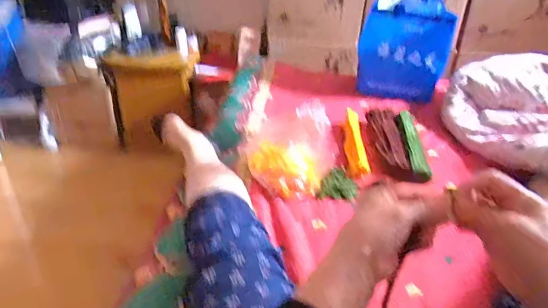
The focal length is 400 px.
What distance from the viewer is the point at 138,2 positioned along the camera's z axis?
1.687 metres

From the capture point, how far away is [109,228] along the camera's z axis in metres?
1.851

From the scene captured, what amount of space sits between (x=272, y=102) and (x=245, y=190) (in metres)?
0.498

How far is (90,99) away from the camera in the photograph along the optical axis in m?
1.709

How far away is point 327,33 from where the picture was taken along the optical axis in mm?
1532

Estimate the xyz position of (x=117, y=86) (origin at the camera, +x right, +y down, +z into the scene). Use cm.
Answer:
(-69.5, -30.0, 171.5)

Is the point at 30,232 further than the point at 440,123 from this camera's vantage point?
Yes

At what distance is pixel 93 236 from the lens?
1855mm

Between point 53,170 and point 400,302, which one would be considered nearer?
point 400,302

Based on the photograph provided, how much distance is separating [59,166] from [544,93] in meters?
1.897

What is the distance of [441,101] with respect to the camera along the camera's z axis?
3.771ft

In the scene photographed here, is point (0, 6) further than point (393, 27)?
Yes

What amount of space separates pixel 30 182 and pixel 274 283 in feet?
5.722

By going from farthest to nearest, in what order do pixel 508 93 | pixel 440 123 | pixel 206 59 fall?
pixel 206 59
pixel 440 123
pixel 508 93

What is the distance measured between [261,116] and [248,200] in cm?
41.9

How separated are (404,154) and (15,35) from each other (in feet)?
5.225

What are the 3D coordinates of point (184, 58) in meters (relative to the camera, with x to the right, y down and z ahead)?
(-0.400, -0.428, 1.741)

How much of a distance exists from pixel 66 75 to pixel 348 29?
1.164m

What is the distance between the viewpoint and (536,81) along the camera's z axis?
977 mm

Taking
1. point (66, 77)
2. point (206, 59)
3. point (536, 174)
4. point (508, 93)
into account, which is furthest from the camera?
point (206, 59)

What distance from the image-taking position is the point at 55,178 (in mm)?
1859

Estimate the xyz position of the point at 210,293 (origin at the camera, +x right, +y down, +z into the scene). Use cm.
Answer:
(-8.6, 18.6, 53.5)

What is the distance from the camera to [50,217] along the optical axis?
1870 millimetres
